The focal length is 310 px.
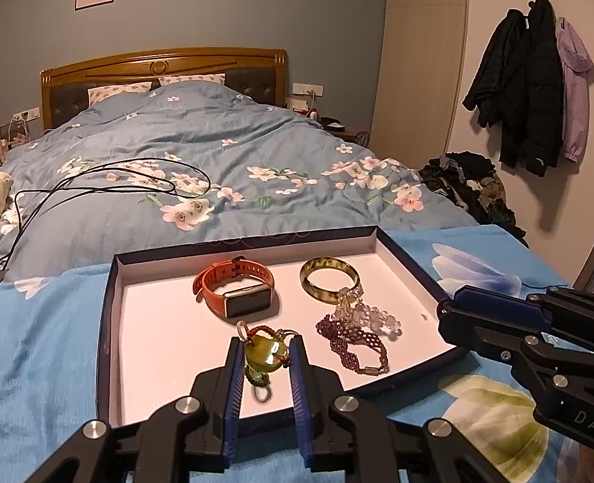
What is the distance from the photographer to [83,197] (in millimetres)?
480

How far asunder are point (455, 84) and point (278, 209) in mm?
1738

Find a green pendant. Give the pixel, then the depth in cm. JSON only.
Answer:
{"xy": [264, 353], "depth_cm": 11.8}

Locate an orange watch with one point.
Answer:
(236, 285)

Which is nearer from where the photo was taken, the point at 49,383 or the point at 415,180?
the point at 49,383

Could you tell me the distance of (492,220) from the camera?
4.458 feet

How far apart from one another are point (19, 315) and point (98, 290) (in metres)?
0.093

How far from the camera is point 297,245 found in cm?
33.4

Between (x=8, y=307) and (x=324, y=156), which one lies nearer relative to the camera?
(x=8, y=307)

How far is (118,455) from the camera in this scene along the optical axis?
55mm

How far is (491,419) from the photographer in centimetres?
18.4

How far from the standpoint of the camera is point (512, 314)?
0.437 feet

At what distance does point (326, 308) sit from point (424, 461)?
8.67 inches

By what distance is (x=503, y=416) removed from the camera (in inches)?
7.30

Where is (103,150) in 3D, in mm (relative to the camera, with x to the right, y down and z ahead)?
(-556, -283, 748)

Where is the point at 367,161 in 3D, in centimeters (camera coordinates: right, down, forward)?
(23.5, -26.6, 97.7)

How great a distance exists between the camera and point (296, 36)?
199.1cm

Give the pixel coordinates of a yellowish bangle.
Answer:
(330, 278)

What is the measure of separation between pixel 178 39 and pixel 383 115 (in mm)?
1738

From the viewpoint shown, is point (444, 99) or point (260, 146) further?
point (444, 99)
